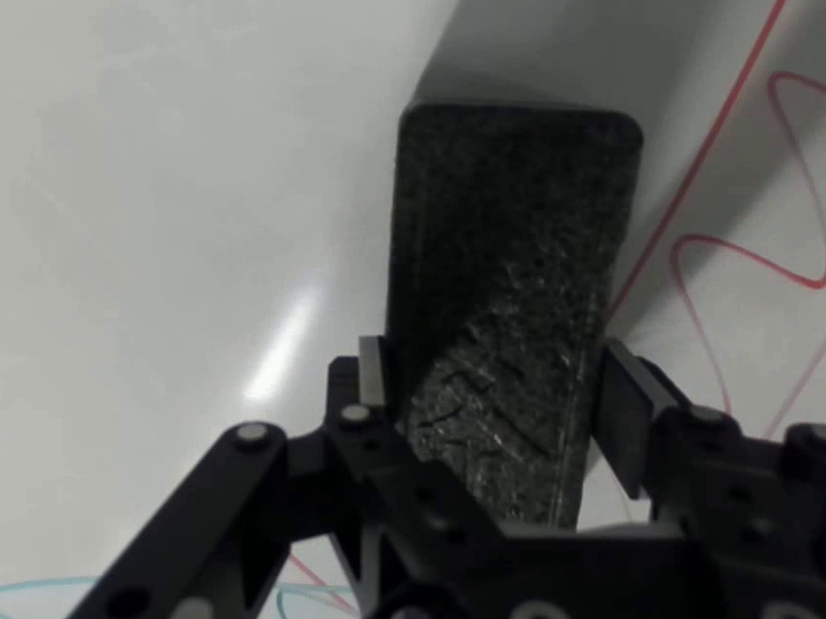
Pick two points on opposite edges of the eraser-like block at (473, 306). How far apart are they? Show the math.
Real size ≈ 4.9 cm
Edges: (387, 297), (603, 321)
Size in the image = √((603 − 387)² + (321 − 297)²) = 217 px
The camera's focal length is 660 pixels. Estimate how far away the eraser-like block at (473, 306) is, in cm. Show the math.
Distance from the camera = focal length × real size ÷ size in the image = 660 × 4.9 ÷ 217 = 14.9 cm
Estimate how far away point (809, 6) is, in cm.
15.5
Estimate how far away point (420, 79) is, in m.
0.167
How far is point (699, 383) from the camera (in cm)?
18.9
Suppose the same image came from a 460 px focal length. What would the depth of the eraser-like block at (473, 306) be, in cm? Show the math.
Distance from the camera = focal length × real size ÷ size in the image = 460 × 4.9 ÷ 217 = 10.4 cm
